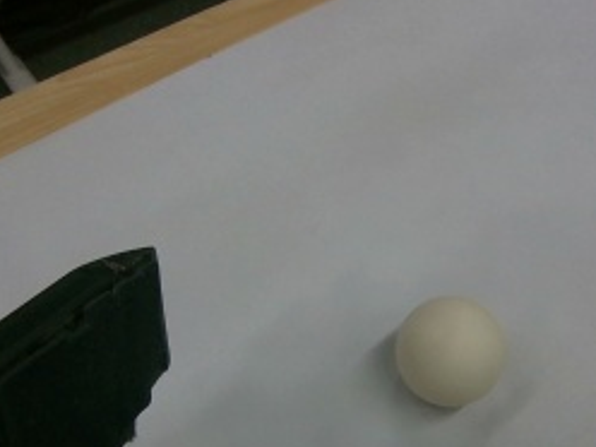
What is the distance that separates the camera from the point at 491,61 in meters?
0.334

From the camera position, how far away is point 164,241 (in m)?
0.271

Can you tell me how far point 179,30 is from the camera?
453 mm

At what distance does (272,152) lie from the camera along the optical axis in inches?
11.96

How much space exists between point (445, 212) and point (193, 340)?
133 millimetres

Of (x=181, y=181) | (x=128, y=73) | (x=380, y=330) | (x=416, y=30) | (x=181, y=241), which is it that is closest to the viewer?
(x=380, y=330)

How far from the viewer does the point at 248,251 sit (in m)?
0.259

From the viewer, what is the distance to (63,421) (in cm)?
6.7

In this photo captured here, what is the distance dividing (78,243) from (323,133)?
5.62 inches

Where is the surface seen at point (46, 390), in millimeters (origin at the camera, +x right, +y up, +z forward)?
(-29, -20, 65)

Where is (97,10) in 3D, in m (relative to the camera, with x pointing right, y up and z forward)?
(-0.670, 0.720, 1.918)

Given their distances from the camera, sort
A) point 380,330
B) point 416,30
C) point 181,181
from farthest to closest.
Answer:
point 416,30 → point 181,181 → point 380,330

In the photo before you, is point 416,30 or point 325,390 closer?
point 325,390

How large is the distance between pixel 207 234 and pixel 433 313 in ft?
0.432

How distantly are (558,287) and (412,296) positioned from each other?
0.066m

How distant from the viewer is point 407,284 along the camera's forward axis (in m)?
0.232

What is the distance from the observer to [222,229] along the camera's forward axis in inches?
10.66

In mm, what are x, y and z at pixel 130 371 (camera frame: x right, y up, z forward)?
(-24, -22, 80)

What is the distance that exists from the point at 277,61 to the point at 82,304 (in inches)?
12.40

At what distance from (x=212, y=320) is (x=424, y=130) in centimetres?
16.0

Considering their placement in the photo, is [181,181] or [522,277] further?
[181,181]

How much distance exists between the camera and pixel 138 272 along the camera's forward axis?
8.3 centimetres
